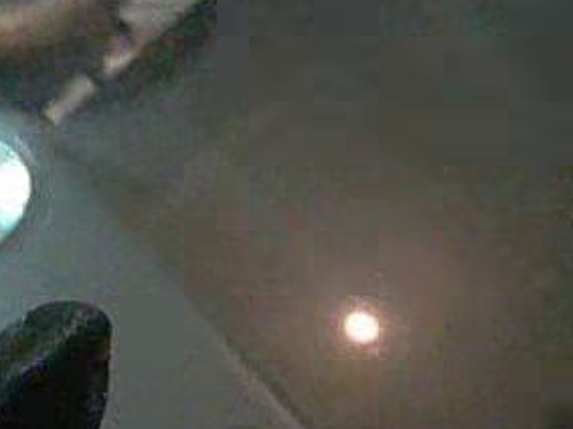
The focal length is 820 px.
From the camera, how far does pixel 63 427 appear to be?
0.088m

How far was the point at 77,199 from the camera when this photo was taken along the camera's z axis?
7.49 inches

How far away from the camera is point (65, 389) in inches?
3.50

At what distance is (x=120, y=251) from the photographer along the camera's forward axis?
7.16 inches

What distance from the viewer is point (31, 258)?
0.186 metres

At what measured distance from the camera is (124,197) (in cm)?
19.3

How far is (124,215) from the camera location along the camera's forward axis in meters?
0.188
